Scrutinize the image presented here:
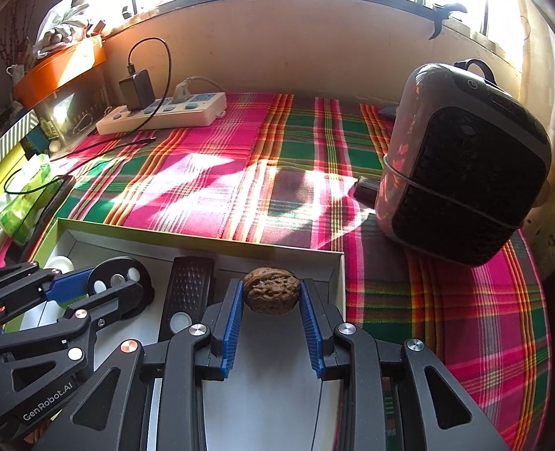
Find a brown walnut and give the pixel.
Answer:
[272, 290]

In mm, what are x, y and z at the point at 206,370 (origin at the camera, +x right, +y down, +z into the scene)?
(-24, 49, 64)

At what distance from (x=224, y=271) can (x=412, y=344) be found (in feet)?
0.389

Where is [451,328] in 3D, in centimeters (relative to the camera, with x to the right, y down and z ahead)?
(12.7, 7.3, 11.9)

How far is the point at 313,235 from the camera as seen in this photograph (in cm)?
17.2

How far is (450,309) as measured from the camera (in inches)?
5.01

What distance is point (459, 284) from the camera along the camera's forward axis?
0.456ft

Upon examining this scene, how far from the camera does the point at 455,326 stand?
0.390 ft

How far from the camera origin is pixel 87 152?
0.938ft

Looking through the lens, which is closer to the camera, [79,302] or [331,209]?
[79,302]

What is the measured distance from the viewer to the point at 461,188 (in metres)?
0.100

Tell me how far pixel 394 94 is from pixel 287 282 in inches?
15.40

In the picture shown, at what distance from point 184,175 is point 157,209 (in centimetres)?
4.9

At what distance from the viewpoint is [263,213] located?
185 millimetres

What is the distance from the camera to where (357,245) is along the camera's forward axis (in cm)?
16.5

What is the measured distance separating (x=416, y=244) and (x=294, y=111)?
25.8cm

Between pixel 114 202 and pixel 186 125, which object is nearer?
pixel 114 202

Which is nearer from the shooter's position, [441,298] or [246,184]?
[441,298]
